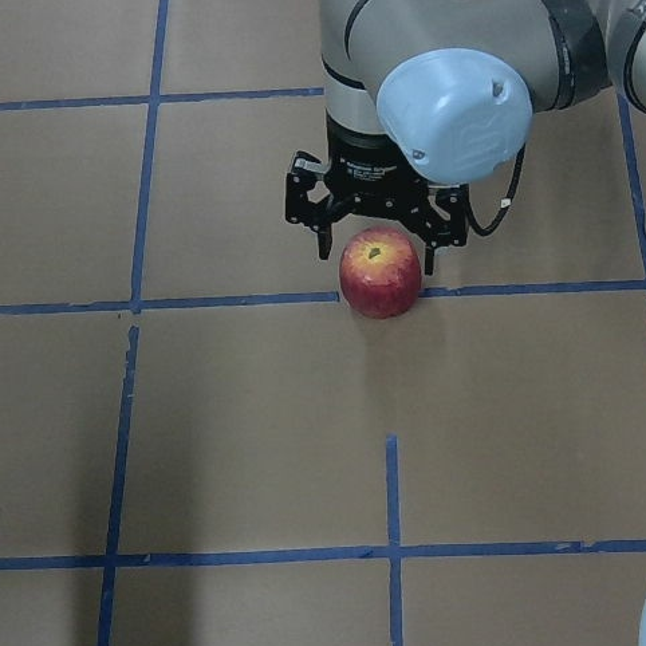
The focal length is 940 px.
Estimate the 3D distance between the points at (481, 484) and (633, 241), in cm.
28.1
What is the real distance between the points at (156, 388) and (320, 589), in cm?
23.9
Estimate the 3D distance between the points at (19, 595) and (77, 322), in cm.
25.4
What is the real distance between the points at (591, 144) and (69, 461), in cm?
58.7
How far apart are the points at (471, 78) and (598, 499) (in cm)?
44.2
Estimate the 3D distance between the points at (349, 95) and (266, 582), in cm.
40.6
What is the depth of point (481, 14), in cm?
51.6
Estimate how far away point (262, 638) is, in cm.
76.5
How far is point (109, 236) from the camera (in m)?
0.929
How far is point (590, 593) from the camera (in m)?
0.767
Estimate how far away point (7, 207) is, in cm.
94.8
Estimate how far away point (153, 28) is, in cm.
103.7
